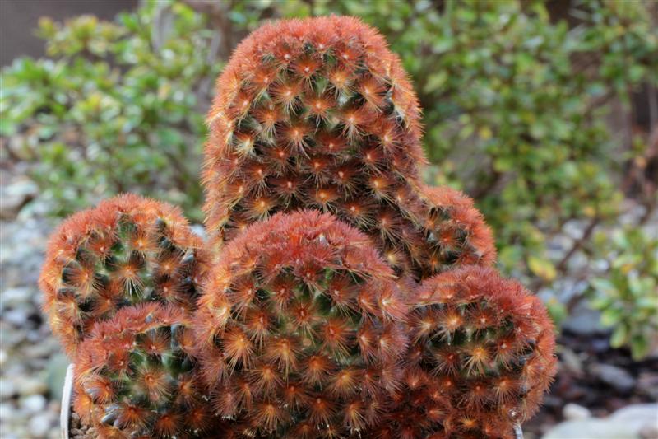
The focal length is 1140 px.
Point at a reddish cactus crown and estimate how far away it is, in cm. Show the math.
Location: (329, 145)
Opposite edges: (228, 66), (484, 263)
Size in the image = sqrt((484 - 228)**2 + (263 - 66)**2) = 323 px
True size ~ 8.8 cm
Depth = focal length * true size / size in the image = 1140 * 8.8 / 323 = 31.1 cm
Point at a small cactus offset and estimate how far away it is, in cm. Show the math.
Location: (301, 329)
Opposite edges: (289, 214), (314, 436)
Size in the image = sqrt((314 - 289)**2 + (436 - 214)**2) = 223 px
True size ~ 5.4 cm
Depth = focal length * true size / size in the image = 1140 * 5.4 / 223 = 27.6 cm
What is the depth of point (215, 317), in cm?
27.8
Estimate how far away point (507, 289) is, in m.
0.299
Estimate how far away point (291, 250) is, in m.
0.274
